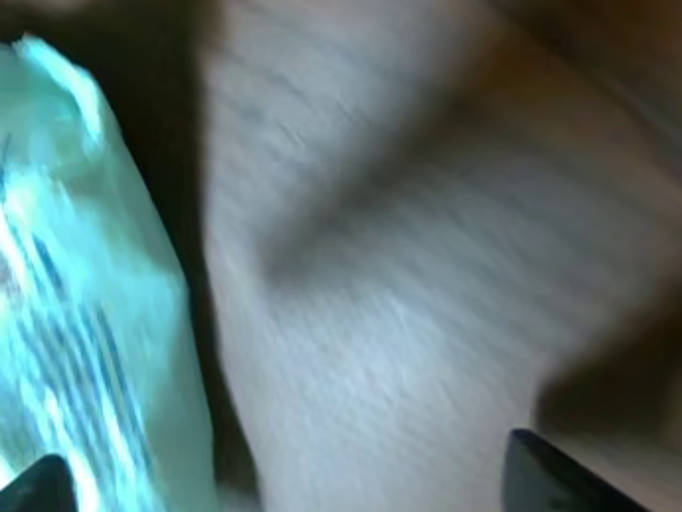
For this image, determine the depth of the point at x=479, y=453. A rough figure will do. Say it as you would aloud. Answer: eleven centimetres
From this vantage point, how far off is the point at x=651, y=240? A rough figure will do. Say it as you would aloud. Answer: eight centimetres
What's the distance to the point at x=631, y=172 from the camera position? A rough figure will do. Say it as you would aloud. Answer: eight centimetres
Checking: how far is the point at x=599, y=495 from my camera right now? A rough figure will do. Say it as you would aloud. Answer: eight centimetres
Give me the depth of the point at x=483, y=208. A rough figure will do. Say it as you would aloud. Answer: nine centimetres
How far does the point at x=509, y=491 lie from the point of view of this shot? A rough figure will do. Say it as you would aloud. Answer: nine centimetres
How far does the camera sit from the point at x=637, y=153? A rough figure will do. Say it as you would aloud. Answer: eight centimetres
